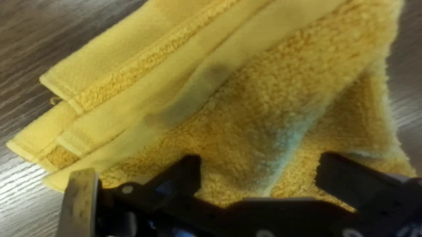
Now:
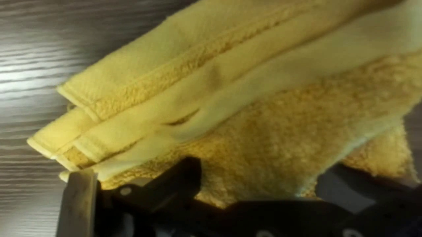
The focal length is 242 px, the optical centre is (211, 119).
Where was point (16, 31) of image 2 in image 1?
out of view
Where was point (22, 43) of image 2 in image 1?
out of view
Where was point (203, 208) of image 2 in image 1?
on the gripper
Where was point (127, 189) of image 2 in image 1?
on the gripper
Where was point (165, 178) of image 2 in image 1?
on the gripper
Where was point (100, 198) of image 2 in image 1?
on the gripper
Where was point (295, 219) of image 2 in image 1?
on the gripper
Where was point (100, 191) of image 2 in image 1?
on the gripper
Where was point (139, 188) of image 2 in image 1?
on the gripper
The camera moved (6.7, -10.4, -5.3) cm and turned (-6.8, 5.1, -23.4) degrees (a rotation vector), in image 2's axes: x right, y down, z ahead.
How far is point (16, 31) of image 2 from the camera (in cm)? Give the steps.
Same point in image 1: out of view, so can't triangulate
Estimated depth ≈ 12.2 cm
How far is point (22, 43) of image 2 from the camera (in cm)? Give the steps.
Same point in image 1: out of view, so can't triangulate
Estimated depth ≈ 12.5 cm
